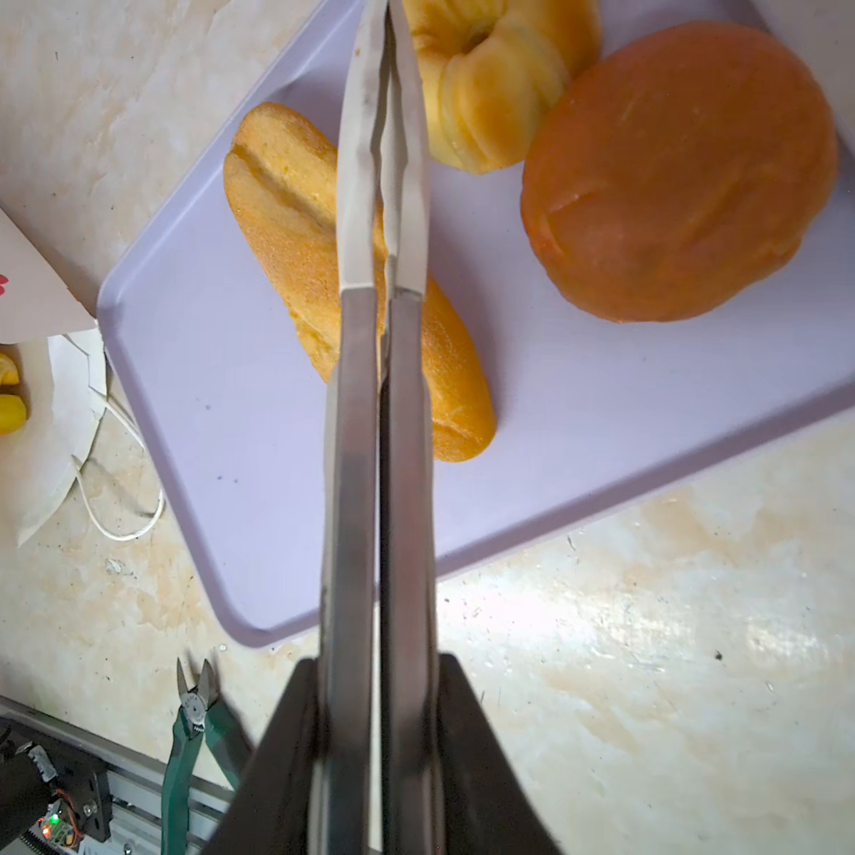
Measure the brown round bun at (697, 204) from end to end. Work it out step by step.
Actual span ≈ 8.6 cm
Edge pixels: (609, 56), (746, 286)
Span in the image = √((746 - 609)² + (286 - 56)²) = 268 px
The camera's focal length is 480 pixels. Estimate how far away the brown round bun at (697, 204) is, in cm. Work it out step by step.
Depth = focal length × actual span / span in the image = 480 × 8.6 / 268 = 15.4 cm
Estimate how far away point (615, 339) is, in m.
0.205
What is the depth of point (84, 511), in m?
0.414
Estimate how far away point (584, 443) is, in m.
0.215
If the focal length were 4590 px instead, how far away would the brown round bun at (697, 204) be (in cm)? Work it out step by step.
Depth = focal length × actual span / span in the image = 4590 × 8.6 / 268 = 147.3 cm
